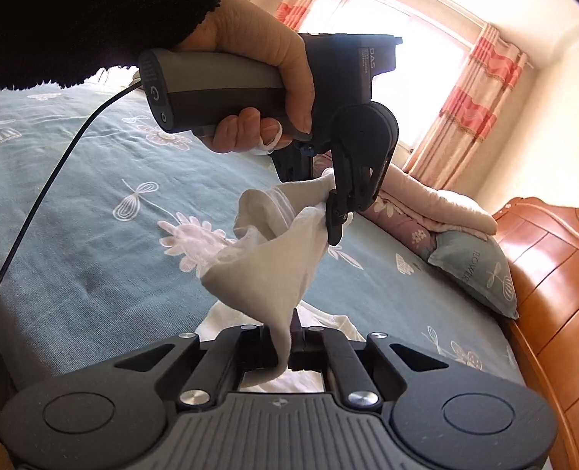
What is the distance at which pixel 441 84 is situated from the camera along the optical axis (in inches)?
86.44

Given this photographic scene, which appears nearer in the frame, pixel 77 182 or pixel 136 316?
pixel 136 316

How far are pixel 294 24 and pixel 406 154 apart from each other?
5.407 ft

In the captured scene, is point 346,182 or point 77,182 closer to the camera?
point 346,182

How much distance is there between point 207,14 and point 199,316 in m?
0.263

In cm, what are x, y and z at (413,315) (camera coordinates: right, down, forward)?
(25.7, 16.3, 53.4)

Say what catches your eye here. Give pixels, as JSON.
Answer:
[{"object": "black cable", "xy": [41, 193]}, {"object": "curtained window", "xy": [473, 102]}]

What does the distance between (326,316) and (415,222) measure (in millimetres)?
791

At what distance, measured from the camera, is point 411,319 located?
1.679ft

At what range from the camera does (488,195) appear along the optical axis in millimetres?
2013

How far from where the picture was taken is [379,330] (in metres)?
0.421

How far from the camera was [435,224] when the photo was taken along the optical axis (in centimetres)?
101.8

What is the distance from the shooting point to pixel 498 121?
1990mm

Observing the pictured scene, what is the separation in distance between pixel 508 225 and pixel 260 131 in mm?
1684

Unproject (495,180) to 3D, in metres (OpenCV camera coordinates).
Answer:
(1.790, -0.494, 1.978)

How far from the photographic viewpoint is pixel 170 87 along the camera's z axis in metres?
0.122

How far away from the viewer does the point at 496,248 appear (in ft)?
3.021

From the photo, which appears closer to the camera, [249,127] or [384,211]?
[249,127]
